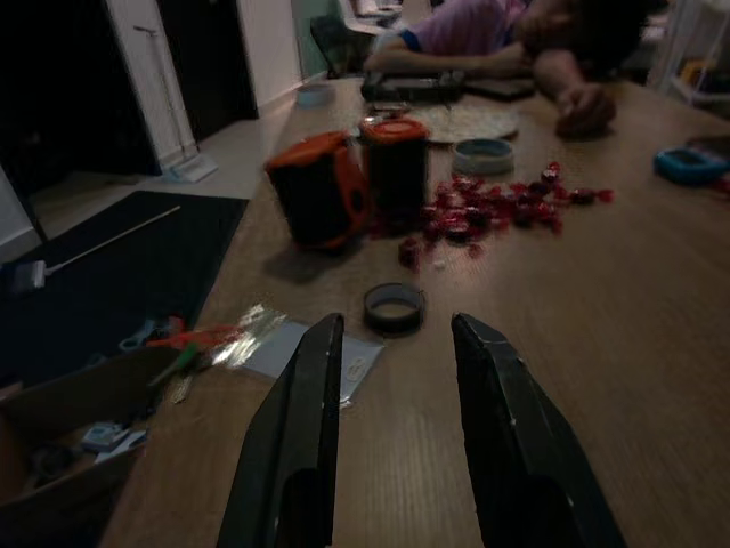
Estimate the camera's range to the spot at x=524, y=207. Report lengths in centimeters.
Approx. 44cm
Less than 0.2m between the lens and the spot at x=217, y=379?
No
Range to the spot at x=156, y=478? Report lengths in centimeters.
Approx. 23cm
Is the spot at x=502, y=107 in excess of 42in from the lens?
No
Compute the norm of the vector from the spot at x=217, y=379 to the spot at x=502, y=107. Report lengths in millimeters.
Approx. 703mm
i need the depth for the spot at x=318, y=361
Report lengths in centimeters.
Approx. 9cm
